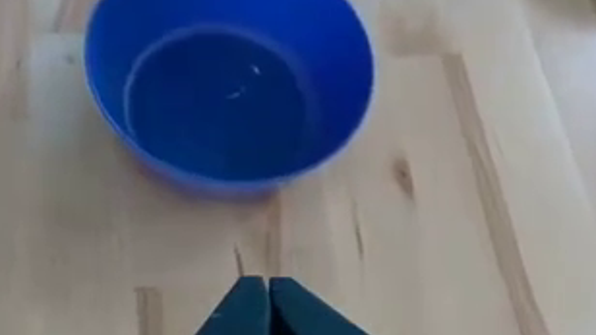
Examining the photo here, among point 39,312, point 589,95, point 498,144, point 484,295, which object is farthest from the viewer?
point 589,95

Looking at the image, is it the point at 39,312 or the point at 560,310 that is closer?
the point at 39,312

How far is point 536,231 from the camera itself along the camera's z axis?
308 mm

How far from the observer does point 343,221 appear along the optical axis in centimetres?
28.8

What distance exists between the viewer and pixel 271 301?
0.311 feet

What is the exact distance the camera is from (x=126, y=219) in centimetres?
26.4

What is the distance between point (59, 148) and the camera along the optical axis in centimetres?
27.1

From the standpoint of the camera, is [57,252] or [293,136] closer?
[57,252]

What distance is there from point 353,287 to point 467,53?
0.15m

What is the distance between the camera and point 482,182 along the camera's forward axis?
1.028 feet

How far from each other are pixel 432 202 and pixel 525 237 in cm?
4.6

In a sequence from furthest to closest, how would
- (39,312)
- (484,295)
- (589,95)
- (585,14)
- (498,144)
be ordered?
(585,14)
(589,95)
(498,144)
(484,295)
(39,312)

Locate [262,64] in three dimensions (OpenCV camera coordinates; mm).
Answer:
(-18, -49, 310)

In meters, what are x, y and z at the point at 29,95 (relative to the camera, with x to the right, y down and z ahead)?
(-0.123, -0.033, 0.279)

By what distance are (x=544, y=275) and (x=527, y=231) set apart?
2.2 centimetres

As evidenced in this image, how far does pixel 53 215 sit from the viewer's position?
0.843 ft

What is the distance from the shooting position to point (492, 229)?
0.30m

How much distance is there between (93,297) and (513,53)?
9.83 inches

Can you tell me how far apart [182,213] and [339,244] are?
0.07m

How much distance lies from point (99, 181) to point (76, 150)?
0.02 metres

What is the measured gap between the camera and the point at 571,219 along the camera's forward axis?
1.036 ft

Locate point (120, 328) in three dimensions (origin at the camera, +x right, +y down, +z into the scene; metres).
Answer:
(-0.071, 0.064, 0.244)

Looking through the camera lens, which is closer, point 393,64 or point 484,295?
point 484,295
